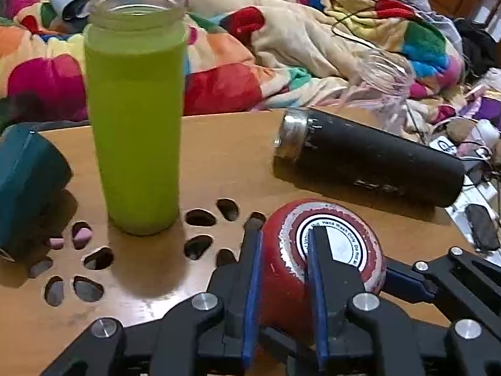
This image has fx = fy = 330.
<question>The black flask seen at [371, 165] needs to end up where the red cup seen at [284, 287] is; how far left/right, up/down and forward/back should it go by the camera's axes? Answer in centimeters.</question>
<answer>left 8 centimeters, then down 4 centimeters, then back 20 centimeters</answer>
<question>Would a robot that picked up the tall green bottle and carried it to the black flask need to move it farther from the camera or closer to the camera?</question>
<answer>farther</answer>
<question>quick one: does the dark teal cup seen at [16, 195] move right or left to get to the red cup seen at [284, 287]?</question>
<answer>right</answer>
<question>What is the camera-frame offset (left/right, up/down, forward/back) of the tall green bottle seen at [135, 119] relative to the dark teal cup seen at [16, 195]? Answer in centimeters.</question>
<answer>right 11 centimeters, then up 5 centimeters, then back 0 centimeters</answer>
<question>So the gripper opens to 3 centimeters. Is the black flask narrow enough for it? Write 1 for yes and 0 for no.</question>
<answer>0</answer>
